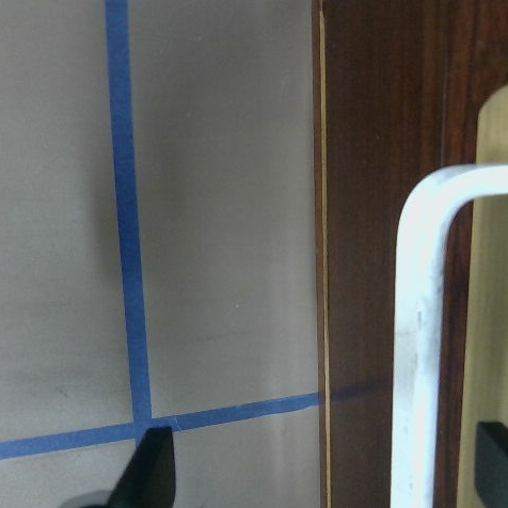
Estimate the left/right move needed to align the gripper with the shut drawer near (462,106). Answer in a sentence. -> I need to move sideways to line up with the shut drawer near (462,106), and the move is 4.4 cm to the right.
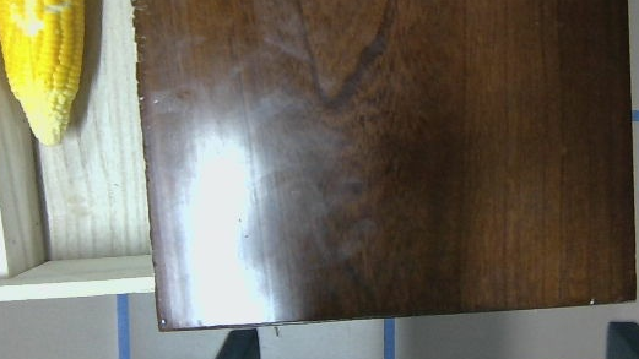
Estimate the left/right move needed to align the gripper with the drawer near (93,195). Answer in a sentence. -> I need to move sideways to line up with the drawer near (93,195), and the move is 21.5 cm to the left.
